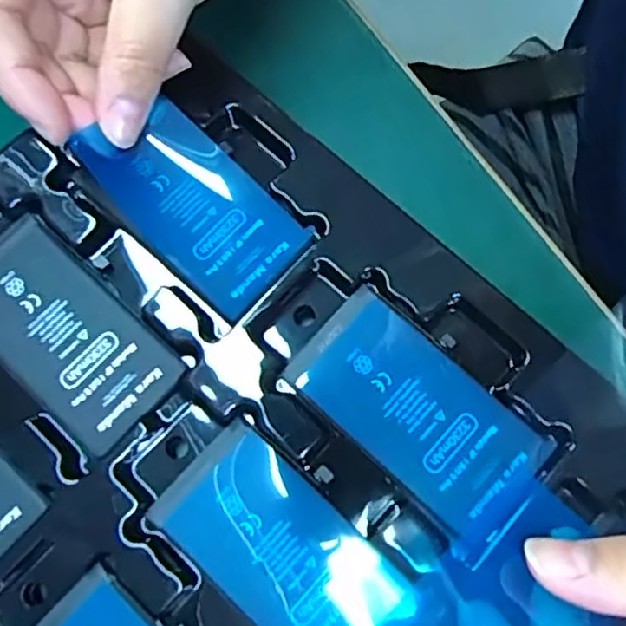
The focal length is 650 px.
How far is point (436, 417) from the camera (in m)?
0.218
